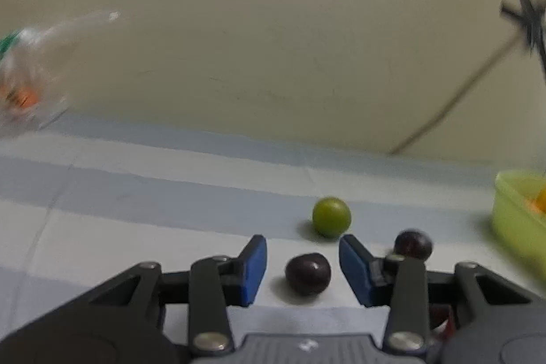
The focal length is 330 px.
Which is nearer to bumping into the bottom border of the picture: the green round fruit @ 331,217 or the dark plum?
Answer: the dark plum
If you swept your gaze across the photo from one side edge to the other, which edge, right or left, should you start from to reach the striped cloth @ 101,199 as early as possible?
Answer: left
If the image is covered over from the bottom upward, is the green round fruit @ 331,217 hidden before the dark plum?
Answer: no
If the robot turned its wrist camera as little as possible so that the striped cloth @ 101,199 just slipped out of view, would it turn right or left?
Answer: right
